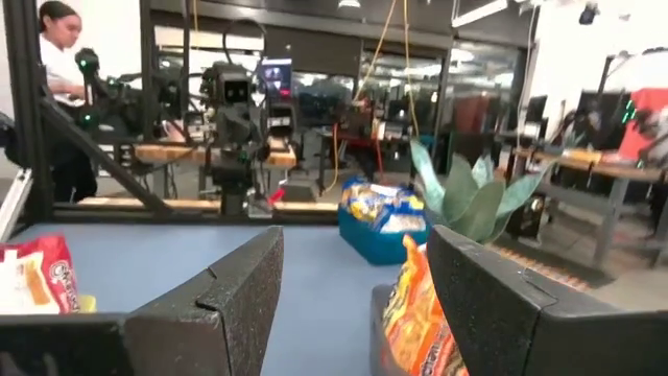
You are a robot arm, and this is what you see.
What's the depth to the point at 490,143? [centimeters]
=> 474.5 cm
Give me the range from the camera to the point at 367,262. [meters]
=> 0.626 m
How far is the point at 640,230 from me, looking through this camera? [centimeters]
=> 295.7 cm
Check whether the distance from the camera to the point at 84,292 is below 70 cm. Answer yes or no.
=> yes
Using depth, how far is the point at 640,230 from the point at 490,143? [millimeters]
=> 2102 mm
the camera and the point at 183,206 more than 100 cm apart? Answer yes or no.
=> no
